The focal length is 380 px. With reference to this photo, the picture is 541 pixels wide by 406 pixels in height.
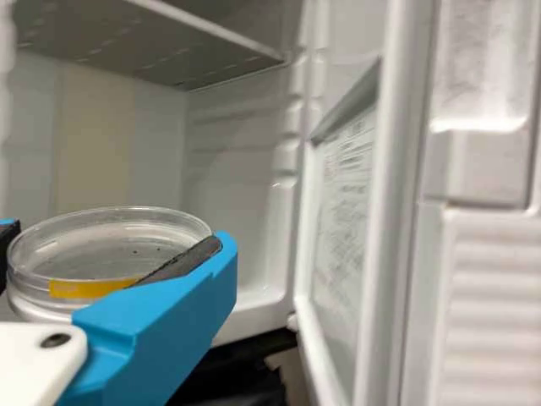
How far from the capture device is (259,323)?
1.316ft

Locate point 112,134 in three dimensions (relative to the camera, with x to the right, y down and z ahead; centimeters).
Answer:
(-21.9, -9.5, 53.3)

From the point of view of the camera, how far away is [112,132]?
53.1 cm

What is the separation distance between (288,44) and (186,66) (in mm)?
134

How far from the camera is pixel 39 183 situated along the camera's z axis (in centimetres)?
48.0

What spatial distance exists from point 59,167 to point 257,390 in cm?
36.6

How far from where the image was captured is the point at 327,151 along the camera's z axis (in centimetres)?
33.7

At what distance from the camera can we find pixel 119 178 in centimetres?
55.0

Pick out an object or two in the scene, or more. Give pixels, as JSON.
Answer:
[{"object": "dish", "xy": [111, 245]}]

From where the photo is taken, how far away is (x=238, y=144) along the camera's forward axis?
491mm

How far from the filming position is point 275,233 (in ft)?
1.429

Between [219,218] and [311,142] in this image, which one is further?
[219,218]

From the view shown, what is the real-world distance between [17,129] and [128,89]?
0.480 feet

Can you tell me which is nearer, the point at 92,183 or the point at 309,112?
the point at 309,112

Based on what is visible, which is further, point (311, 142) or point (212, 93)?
point (212, 93)

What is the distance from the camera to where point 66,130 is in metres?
0.491

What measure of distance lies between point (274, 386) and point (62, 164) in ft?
1.237

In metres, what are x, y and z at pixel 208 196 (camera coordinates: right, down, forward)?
(-0.089, -0.008, 0.545)
